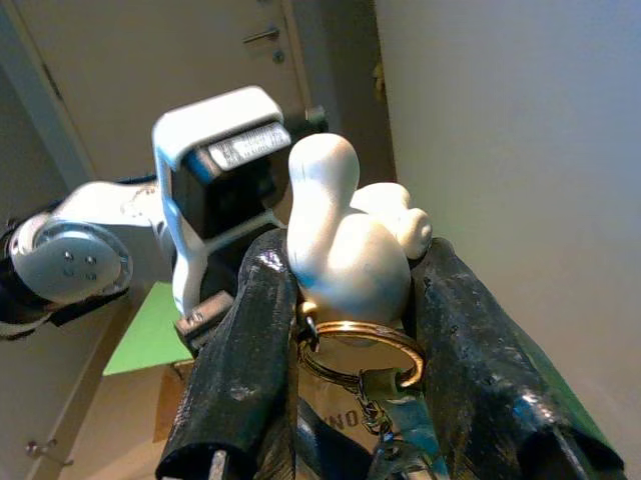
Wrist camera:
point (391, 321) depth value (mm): 82
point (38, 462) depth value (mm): 1043
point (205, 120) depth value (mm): 151
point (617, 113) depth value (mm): 319
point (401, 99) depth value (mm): 875
